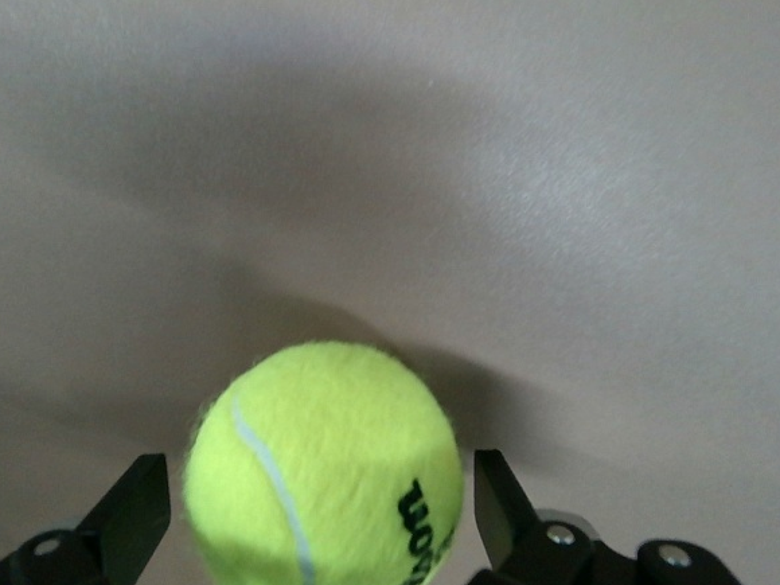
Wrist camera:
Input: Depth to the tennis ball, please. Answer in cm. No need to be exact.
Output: 10
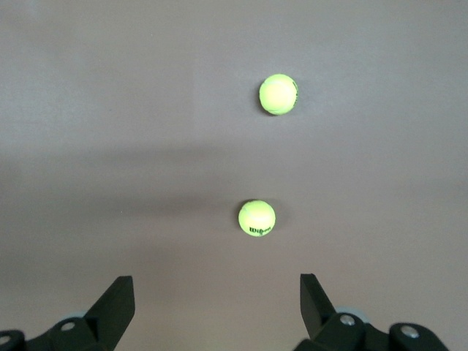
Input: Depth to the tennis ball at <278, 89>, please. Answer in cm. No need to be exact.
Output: 46
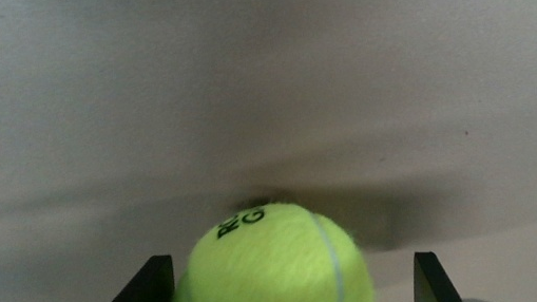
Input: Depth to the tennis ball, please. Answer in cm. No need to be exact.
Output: 12
